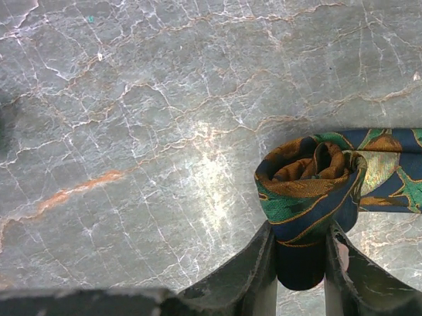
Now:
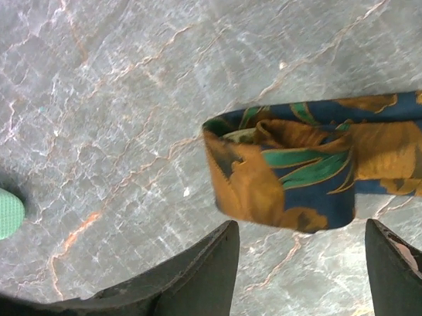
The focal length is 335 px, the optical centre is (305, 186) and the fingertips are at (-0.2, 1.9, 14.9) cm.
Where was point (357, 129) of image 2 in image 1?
out of view
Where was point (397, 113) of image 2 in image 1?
out of view
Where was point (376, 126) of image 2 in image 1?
out of view
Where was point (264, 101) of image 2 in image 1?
[387, 105]
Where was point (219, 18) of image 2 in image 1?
[372, 9]
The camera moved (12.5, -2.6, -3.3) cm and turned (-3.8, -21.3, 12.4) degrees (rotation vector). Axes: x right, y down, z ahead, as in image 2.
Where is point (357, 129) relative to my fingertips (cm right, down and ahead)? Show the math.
In image 1: out of view, so can't triangulate
Depth ≈ 17.9 cm
Right of the camera = (x - centre x) × depth / focal length = (357 - 305) × 17.9 / 335 = 2.8 cm
Down from the camera = (y - centre y) × depth / focal length = (129 - 186) × 17.9 / 335 = -3.0 cm
Offset = (right, down, depth) - fingertips = (2.8, -3.0, 17.9) - (-0.2, 1.9, 14.9) = (3.0, -4.9, 3.0) cm
Is that point where the fingertips would close? no
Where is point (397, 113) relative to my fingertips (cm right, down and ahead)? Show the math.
In image 1: out of view, so can't triangulate
Depth ≈ 17.4 cm
Right of the camera = (x - centre x) × depth / focal length = (397 - 305) × 17.4 / 335 = 4.8 cm
Down from the camera = (y - centre y) × depth / focal length = (113 - 186) × 17.4 / 335 = -3.8 cm
Offset = (right, down, depth) - fingertips = (4.8, -3.8, 17.4) - (-0.2, 1.9, 14.9) = (5.0, -5.7, 2.5) cm
Is that point where the fingertips would close? no
